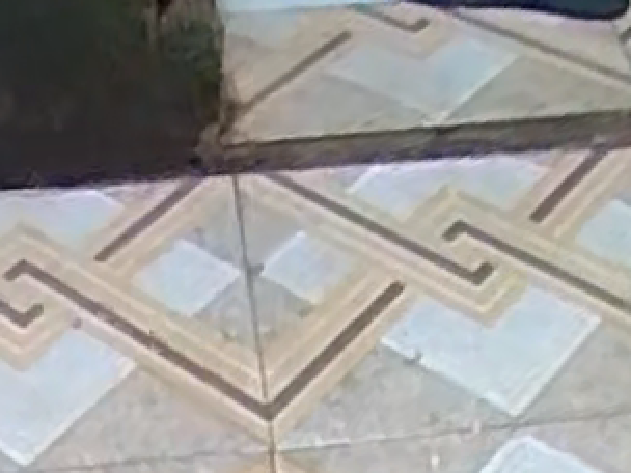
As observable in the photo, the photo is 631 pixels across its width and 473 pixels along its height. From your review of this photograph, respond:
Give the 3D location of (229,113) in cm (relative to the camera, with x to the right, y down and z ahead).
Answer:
(-8.1, -11.5, 136.4)

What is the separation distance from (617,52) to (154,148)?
474 mm

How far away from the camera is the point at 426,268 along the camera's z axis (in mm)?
1298

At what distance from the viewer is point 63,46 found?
50.68 inches

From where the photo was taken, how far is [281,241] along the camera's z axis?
1331 mm

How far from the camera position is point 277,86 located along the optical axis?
4.802ft

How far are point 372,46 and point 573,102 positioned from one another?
0.214 m

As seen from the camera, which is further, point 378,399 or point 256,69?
point 256,69

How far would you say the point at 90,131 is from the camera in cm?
135.9

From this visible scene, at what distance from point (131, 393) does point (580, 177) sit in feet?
1.559

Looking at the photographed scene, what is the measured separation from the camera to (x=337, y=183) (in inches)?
53.80

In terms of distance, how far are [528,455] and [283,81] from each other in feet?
1.610

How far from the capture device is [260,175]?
4.535 ft

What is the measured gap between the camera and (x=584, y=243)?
1328 mm

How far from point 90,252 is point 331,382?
0.285m

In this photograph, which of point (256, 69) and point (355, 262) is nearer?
point (355, 262)

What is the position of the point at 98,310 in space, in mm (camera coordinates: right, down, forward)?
(-190, 64, 1261)

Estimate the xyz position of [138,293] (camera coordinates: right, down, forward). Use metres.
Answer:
(-0.158, 0.051, 1.282)

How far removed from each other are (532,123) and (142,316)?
43.6cm

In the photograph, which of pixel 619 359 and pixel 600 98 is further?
pixel 600 98

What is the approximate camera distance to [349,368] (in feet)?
4.008
